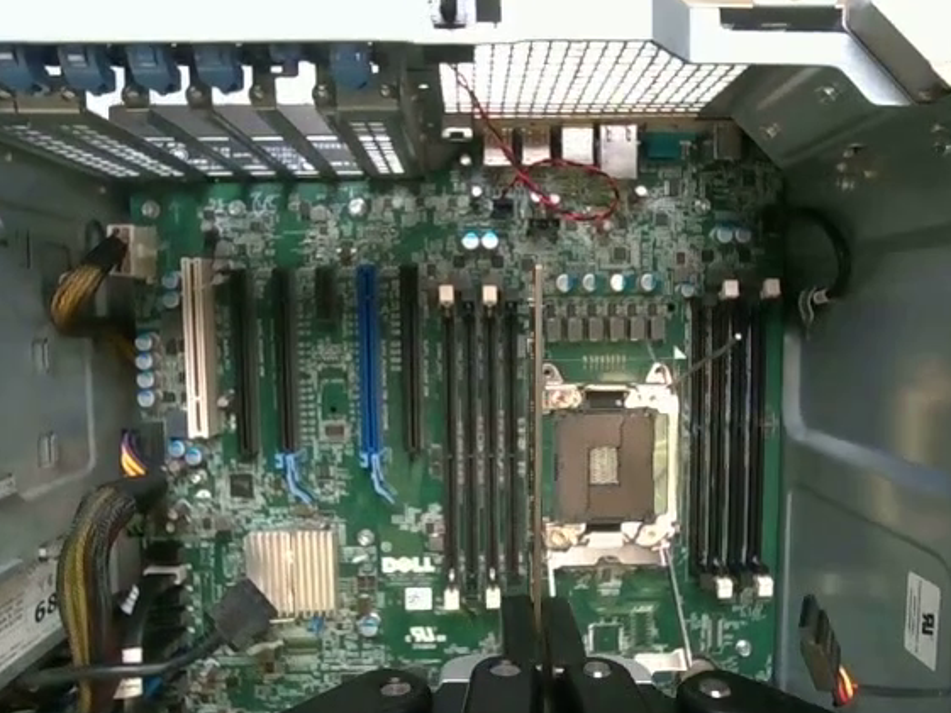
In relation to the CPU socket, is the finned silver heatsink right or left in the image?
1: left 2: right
1

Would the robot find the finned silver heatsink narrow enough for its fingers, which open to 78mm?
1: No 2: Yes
2

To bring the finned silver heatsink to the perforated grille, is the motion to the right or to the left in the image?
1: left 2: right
2

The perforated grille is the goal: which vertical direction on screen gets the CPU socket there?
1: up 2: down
1

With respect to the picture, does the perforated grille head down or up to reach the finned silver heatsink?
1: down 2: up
1

